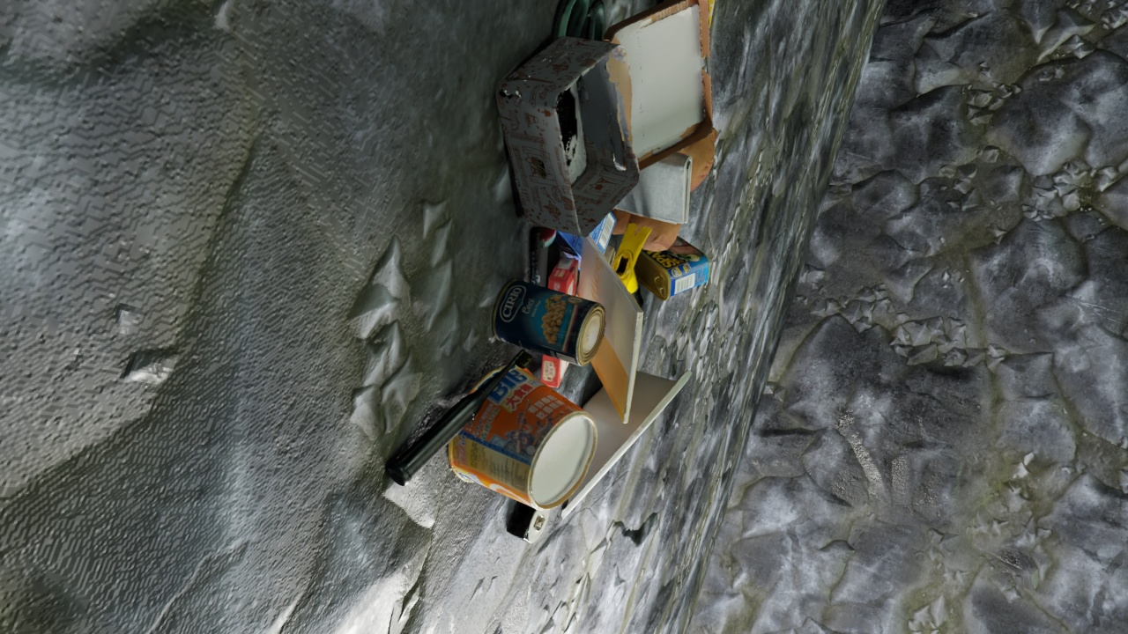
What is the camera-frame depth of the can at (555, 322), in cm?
92.2
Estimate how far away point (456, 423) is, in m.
0.843
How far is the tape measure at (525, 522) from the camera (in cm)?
114.2
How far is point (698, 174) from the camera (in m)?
1.074
